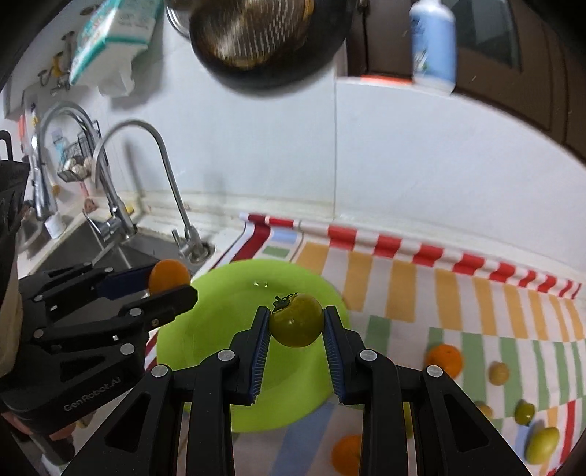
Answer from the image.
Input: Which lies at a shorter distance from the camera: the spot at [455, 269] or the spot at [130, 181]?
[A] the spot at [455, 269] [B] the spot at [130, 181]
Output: A
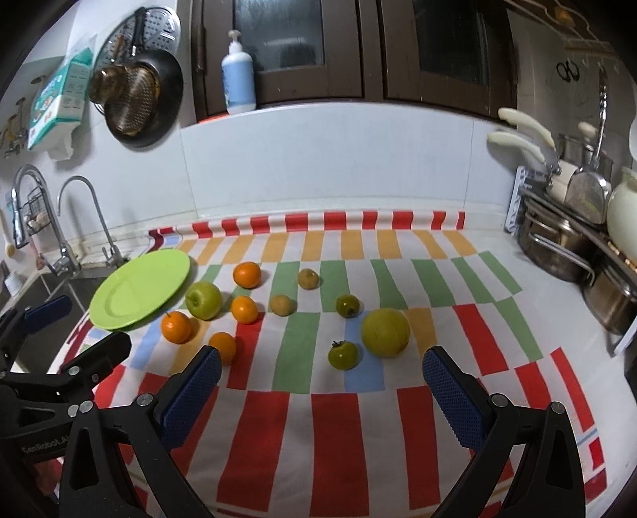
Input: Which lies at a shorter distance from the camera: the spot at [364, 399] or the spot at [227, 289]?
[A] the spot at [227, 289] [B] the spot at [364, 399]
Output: B
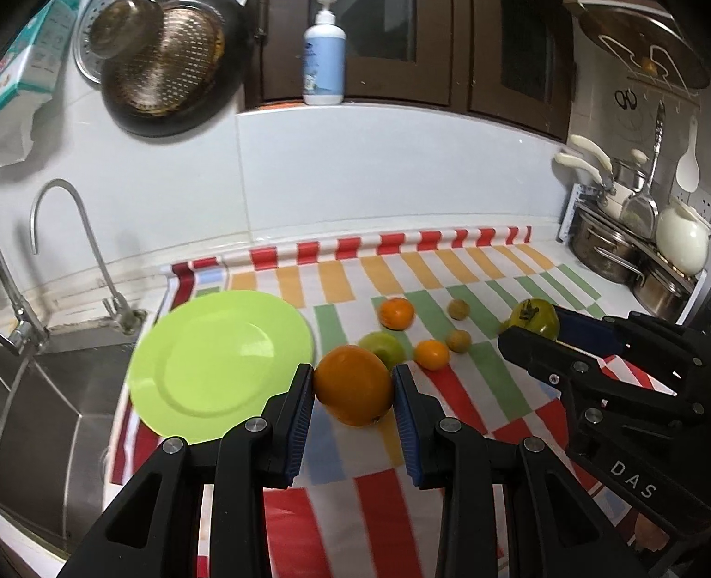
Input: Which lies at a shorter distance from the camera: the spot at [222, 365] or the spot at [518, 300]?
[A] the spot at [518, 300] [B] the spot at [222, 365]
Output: B
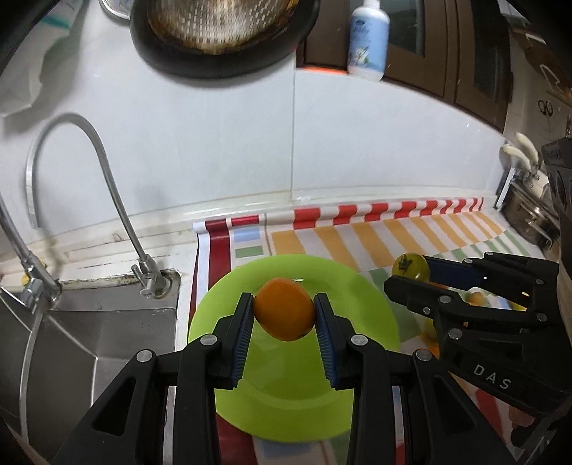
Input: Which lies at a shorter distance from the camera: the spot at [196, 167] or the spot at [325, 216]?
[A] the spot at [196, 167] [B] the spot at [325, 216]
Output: A
